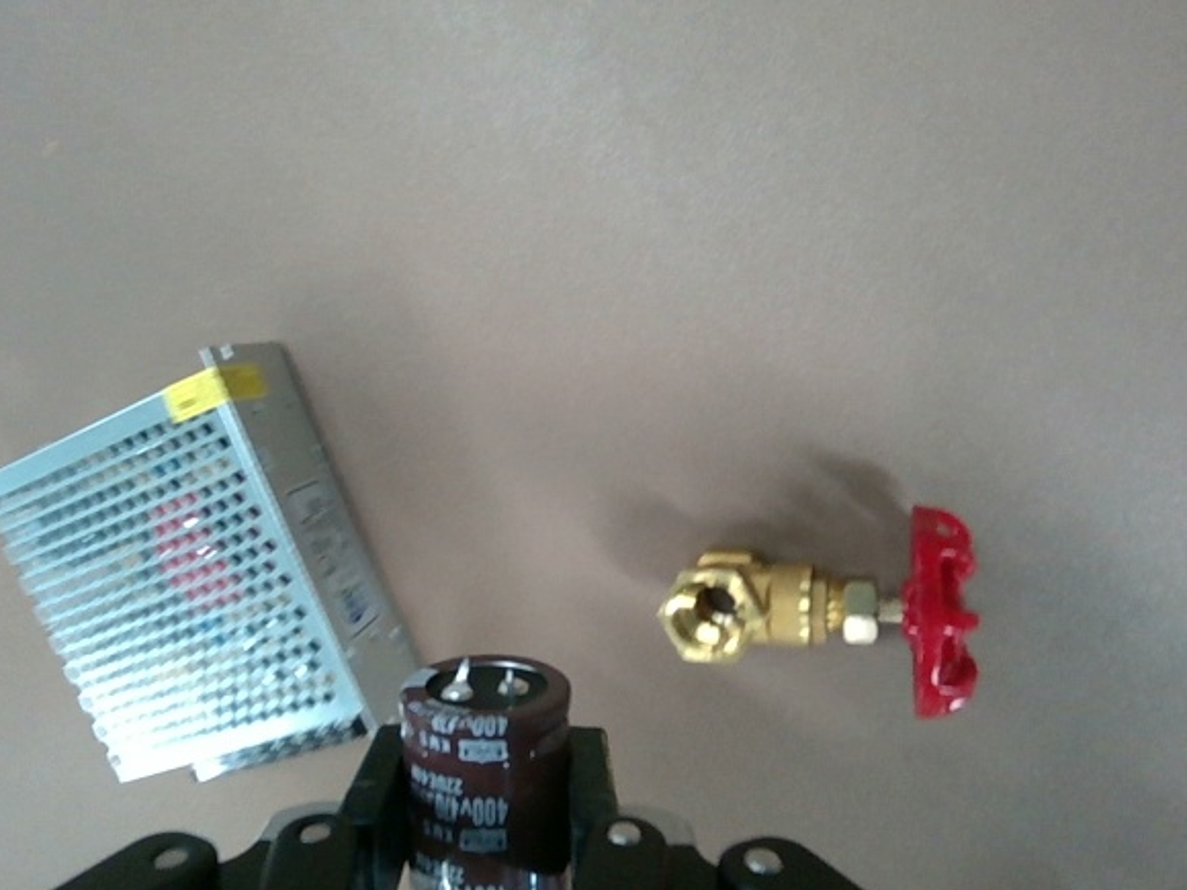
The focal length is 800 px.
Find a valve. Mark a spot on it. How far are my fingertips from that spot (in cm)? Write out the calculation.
Where the fingertips would meet: pixel (488, 799), depth ≈ 16.4 cm
Valve: pixel (733, 602), depth ≈ 21.2 cm
Forward = object depth − fingertip depth = 21.2 − 16.4 = 4.8 cm
Right of the fingertips ≈ 6.3 cm
Down from the fingertips ≈ -3.5 cm
Total distance = √(forward² + right² + down²) = √(4.8² + 6.3² + (-3.5)²) = 8.7 cm
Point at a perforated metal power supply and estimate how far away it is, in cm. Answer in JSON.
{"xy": [185, 547], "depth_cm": 23.5}
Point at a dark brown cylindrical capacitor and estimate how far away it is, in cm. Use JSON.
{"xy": [484, 717], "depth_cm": 13.0}
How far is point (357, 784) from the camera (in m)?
0.136
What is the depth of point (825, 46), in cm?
19.7
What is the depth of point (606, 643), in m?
0.249
